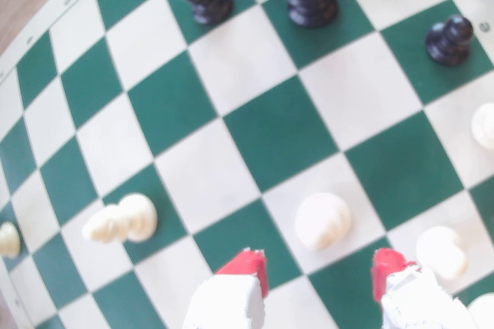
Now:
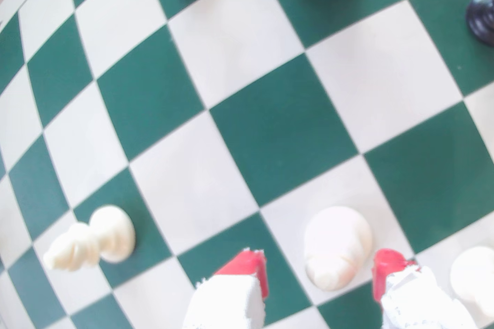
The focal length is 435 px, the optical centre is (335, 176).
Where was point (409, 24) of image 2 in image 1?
[379, 50]
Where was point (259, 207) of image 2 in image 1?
[261, 193]
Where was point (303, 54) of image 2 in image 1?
[297, 75]
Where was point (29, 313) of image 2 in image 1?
[51, 293]
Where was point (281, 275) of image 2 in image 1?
[278, 250]
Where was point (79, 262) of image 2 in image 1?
[112, 236]
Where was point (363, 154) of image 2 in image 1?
[344, 152]
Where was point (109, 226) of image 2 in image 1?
[136, 210]
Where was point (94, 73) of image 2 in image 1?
[124, 86]
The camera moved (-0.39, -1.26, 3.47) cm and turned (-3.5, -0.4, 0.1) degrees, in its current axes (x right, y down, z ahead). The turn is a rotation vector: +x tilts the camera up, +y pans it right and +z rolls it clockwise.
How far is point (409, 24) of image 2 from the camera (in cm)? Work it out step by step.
Match in image 1: (379, 50)
Lens distortion: too large to triangulate
Depth ≈ 12.3 cm
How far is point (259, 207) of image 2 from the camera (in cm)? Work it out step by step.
Match in image 1: (261, 193)
Lens distortion: small
Corrected for the turn = (261, 193) rotated by (3.5, 0.4, -0.1) degrees = (264, 167)
Parallax in y = 167 − 207 = -40 px
Pixels from centre = 167 − 176 = -9 px
Depth = (focal length × move down − pixels from centre × move ahead) ÷ parallax = (435 × (-1.26) − (-9) × 3.47) ÷ (-40) = (-548.1 − (-31.23)) ÷ (-40) = -516.87 ÷ (-40) = 12.9 cm
